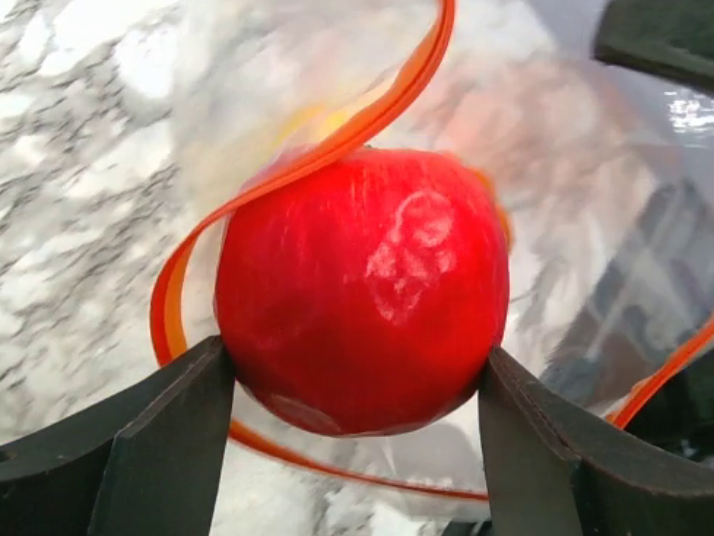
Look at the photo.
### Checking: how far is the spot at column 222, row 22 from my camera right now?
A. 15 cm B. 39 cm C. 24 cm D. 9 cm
B

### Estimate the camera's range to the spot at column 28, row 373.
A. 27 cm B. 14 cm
A

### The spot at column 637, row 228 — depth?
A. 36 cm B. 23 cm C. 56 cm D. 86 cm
C

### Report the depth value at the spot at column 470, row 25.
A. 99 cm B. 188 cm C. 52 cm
C

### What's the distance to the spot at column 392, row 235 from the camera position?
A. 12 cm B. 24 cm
A

